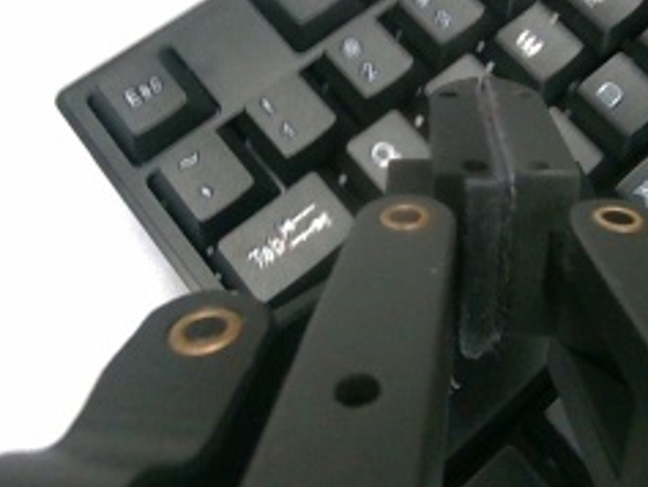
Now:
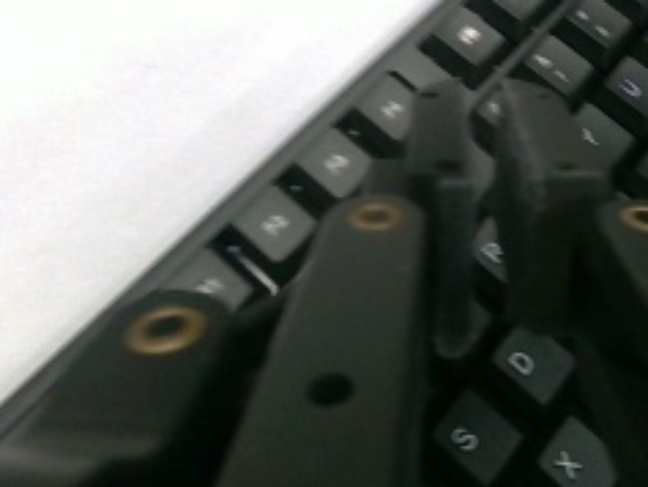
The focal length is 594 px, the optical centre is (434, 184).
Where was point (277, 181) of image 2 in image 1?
out of view
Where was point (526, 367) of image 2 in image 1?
[615, 99]
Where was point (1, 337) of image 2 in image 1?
[106, 35]
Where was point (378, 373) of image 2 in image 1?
on the gripper
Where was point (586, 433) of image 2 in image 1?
out of view
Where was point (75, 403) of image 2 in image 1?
on the gripper
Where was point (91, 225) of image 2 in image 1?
out of view
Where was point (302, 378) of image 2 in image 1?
on the gripper
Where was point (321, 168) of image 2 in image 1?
out of view
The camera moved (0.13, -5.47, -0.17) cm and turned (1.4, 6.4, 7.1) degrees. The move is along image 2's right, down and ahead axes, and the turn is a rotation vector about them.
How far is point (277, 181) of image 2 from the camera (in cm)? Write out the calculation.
Same point in image 1: out of view, so can't triangulate
Depth ≈ 13.3 cm
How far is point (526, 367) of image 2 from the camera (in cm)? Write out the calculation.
Same point in image 1: (615, 99)
Lens distortion: small
Without the rotation = (615, 99) rotated by (-1.4, -6.4, -7.1) degrees = (534, 99)
Parallax in y = 99 - 367 = -268 px
Pixels from centre = 99 - 184 = -85 px
Depth = (focal length * move down - pixels from centre * move ahead) / parallax = (594 * (-5.47) - (-85) * (-0.17)) / (-268) = (-3249.18 - 14.45) / (-268) = -3263.63 / (-268) = 12.2 cm
